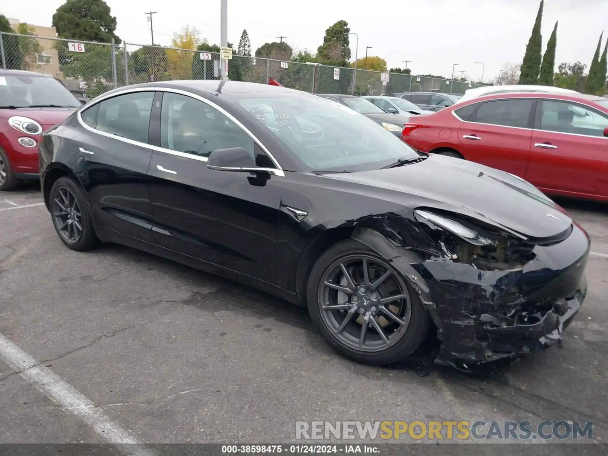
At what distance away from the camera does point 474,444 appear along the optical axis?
2316 millimetres

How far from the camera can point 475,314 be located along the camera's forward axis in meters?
2.51

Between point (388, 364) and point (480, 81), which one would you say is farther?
point (480, 81)

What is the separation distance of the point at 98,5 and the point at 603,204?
76642 millimetres

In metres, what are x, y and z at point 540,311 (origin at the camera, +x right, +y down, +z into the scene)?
(1.23, 0.44, 2.61)

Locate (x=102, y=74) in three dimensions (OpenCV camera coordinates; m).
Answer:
(-5.95, -4.52, 14.79)

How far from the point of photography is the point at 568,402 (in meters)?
2.60

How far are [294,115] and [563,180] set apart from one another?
14.1 ft

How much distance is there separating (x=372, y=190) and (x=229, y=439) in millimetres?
1526

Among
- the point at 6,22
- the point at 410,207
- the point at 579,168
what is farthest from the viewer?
the point at 6,22

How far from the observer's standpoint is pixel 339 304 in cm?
297

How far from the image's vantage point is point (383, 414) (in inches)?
98.2

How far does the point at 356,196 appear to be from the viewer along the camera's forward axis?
9.50ft

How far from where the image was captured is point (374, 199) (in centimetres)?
283

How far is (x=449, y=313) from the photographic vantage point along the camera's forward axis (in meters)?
2.54

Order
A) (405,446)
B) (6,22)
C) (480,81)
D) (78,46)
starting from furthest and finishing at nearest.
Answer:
(480,81) → (6,22) → (78,46) → (405,446)

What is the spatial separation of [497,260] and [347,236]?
2.68ft

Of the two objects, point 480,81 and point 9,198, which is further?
point 480,81

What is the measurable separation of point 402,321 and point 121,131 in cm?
287

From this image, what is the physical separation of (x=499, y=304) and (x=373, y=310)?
2.25ft

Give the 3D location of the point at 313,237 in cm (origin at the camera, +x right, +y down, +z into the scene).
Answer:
(6, 6, 297)

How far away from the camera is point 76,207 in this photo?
4.62 meters
